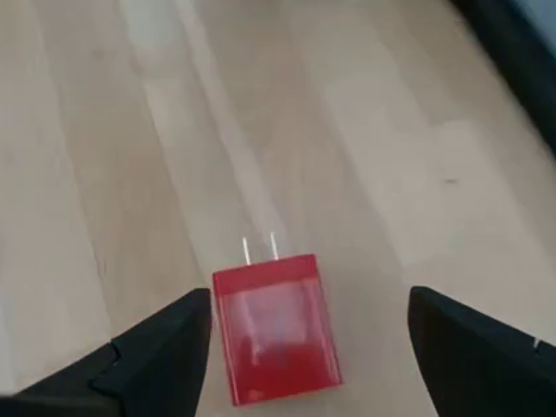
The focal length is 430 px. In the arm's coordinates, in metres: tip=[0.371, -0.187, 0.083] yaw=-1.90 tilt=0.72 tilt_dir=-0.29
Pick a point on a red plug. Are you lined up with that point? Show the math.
Red plug: pixel (275, 328)
Going straight down, the gripper lands at: (306, 339)
Offset right in the image ≈ -0.013 m
Offset up in the image ≈ 0.004 m
Image right, in the arm's axes = (cos(yaw), sin(yaw)) = (cos(-1.90), sin(-1.90)) = (-0.323, -0.946)
Image up, in the arm's axes = (-sin(yaw), cos(yaw)) = (0.946, -0.323)
Move = offset right * image right + offset up * image up = -0.013 * (-0.323, -0.946) + 0.004 * (0.946, -0.323) = (0.008, 0.011) m
Goal = tip + move = (0.371, -0.187) + (0.008, 0.011) = (0.379, -0.176) m
Distance to move = sqrt(0.008^2 + 0.011^2) = 0.014 m
Lined up (within 0.02 m)? 0.014 < 0.02, so yes
